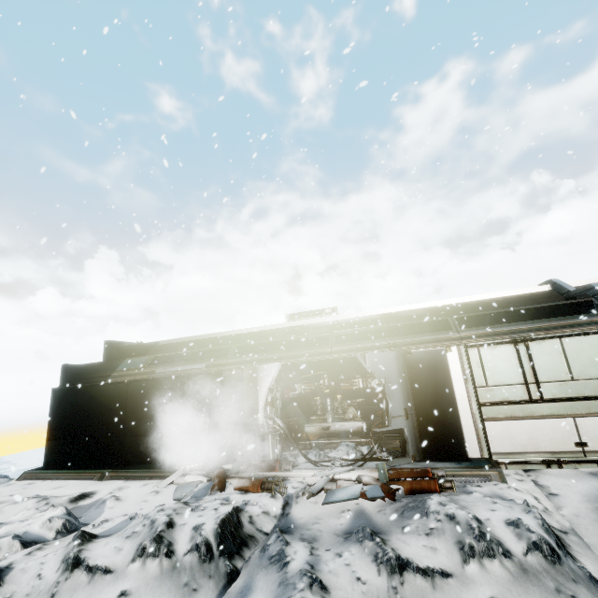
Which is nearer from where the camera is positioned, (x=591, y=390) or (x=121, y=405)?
(x=591, y=390)

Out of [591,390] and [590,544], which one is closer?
[590,544]

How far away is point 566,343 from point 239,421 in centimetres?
885

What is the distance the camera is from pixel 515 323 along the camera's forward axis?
8.03m

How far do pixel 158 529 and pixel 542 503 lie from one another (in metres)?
6.90

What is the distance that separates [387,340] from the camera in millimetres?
8844

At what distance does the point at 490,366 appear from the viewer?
741cm

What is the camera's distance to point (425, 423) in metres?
7.68

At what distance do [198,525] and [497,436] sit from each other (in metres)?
6.71

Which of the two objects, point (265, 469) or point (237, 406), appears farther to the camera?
point (237, 406)

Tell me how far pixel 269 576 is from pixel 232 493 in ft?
9.56

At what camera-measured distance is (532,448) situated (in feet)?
22.4

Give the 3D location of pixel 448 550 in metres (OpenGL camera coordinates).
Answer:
(2.07, -3.47, -4.12)

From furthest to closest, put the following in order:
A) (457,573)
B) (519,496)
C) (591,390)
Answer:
(591,390) → (519,496) → (457,573)

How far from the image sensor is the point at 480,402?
730 centimetres

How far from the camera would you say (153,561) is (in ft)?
15.3

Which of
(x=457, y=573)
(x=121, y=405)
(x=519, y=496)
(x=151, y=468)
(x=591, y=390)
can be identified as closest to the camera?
(x=457, y=573)

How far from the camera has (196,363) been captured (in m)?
10.5

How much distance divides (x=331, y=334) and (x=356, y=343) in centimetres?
99

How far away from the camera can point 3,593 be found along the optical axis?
14.3 feet

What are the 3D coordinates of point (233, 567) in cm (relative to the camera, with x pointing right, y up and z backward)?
(-102, -416, -463)

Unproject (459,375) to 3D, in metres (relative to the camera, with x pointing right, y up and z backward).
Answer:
(4.12, -1.96, -7.69)

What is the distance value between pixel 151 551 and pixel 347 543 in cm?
307
